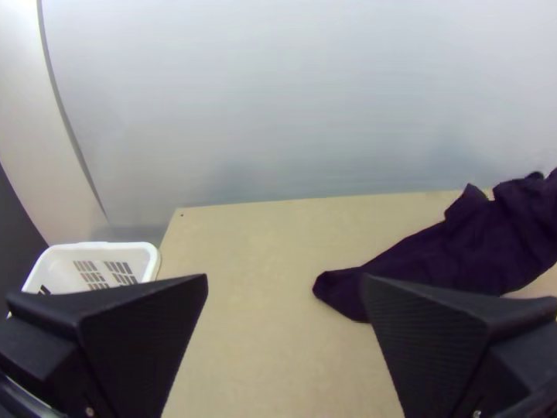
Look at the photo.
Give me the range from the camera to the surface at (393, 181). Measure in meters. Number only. 0.681
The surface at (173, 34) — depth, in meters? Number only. 0.464
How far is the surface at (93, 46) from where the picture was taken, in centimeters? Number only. 45.5
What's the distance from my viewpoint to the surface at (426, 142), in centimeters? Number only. 60.5
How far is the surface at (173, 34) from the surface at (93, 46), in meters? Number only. 0.232
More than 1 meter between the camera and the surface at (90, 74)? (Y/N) N
